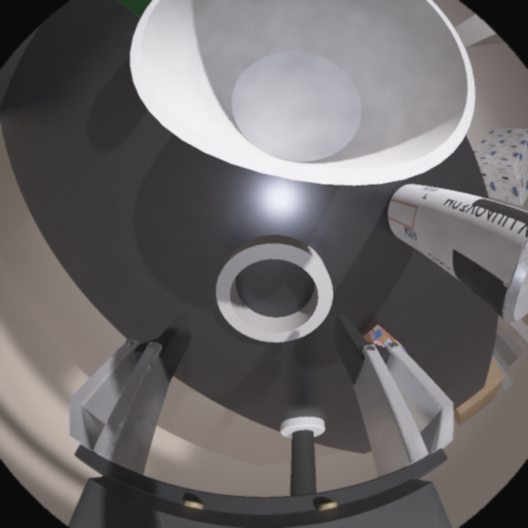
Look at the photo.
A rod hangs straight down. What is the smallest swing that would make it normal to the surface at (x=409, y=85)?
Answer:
85 deg
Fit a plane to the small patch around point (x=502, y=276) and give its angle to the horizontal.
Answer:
90 deg
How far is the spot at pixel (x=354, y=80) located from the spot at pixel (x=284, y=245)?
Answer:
15 centimeters
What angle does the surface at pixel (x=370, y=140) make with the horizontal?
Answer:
82 deg
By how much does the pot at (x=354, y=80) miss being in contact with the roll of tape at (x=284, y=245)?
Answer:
5 centimeters
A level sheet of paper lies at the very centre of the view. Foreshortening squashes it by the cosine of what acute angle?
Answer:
24 deg
